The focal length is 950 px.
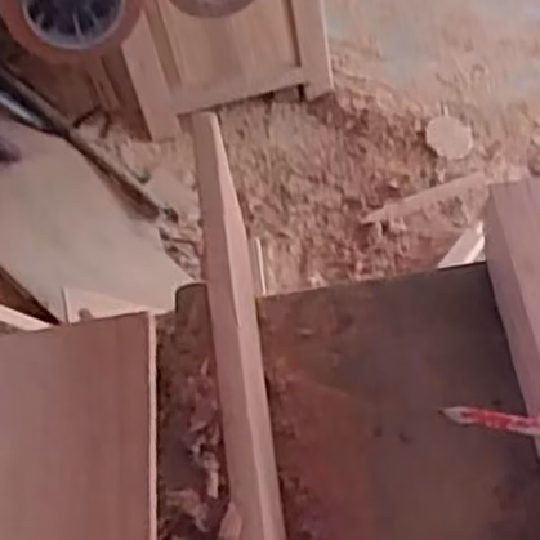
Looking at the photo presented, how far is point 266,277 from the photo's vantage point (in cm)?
176.9

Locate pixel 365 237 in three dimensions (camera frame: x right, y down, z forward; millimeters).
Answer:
(178, -59, 1769)

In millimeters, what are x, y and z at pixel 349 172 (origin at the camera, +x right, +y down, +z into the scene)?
(153, -181, 1818)

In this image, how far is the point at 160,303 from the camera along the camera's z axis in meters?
1.73

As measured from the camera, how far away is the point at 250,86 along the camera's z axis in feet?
6.15

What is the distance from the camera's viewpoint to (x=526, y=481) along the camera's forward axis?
2.001ft

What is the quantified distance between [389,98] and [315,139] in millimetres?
166

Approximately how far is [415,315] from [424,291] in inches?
0.97

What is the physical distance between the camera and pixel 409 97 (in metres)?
1.84

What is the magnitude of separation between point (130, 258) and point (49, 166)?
21.0cm

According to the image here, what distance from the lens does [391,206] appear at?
1.77 meters

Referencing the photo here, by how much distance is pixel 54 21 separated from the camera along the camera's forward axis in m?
0.88

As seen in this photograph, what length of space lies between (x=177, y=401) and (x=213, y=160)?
171 millimetres

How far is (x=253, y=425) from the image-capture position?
529mm

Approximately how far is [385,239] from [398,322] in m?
1.06

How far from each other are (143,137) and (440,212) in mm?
608

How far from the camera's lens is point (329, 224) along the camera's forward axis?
1802mm

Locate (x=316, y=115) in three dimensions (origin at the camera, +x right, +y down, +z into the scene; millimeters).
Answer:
(93, -288, 1856)

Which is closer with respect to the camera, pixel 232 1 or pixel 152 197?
pixel 232 1
